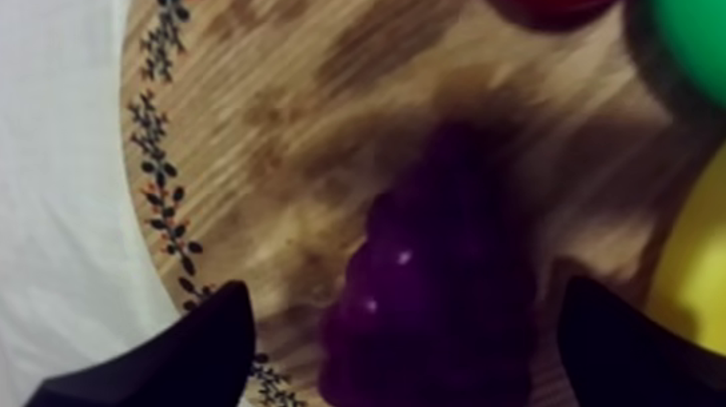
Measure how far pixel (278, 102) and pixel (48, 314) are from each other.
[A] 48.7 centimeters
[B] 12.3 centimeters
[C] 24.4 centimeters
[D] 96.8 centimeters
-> [C] 24.4 centimeters
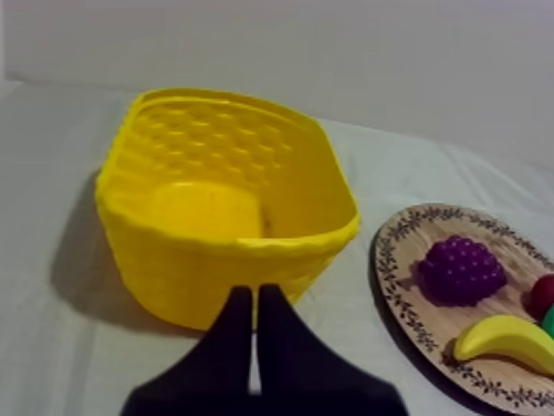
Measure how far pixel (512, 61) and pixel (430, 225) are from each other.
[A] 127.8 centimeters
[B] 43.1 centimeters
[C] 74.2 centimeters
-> [B] 43.1 centimeters
